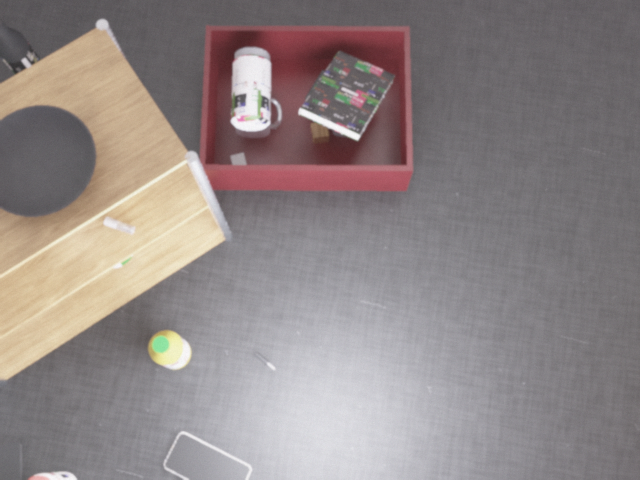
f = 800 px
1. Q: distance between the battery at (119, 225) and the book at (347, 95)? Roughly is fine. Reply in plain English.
They're about 0.5 m apart.
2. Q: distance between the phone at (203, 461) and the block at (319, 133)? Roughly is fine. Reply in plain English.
They're about 0.7 m apart.
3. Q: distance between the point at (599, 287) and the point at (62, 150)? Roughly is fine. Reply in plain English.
They're about 1.0 m apart.
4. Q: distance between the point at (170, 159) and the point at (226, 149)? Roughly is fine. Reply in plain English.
They're about 0.5 m apart.
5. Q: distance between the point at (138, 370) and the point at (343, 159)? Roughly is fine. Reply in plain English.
They're about 0.6 m apart.
